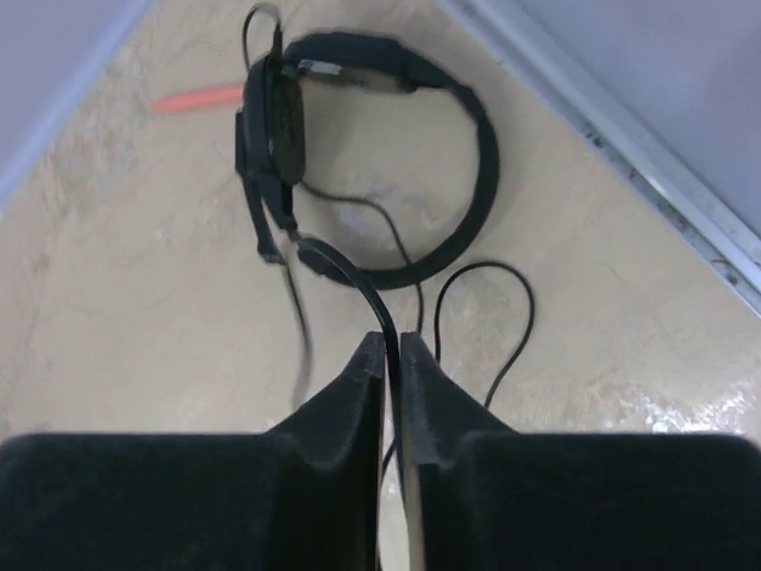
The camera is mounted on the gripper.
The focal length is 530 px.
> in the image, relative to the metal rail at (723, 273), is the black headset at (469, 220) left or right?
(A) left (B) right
A
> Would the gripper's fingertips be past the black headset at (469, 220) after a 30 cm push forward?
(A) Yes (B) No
A
